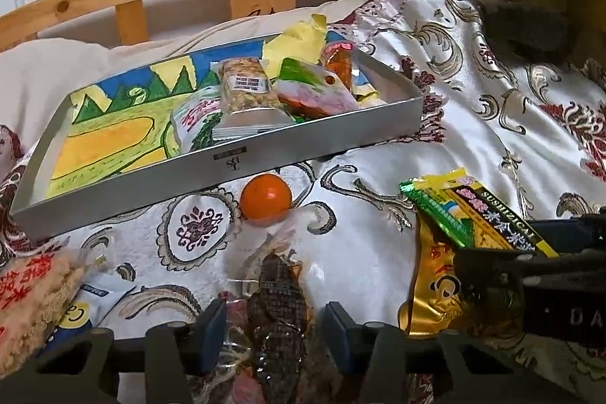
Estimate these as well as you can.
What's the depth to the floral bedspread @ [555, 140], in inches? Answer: 9.3 inches
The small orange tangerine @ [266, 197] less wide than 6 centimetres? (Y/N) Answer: Y
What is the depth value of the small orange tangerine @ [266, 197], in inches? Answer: 8.8 inches
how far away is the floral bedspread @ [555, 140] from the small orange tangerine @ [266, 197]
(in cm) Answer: 26.6 centimetres
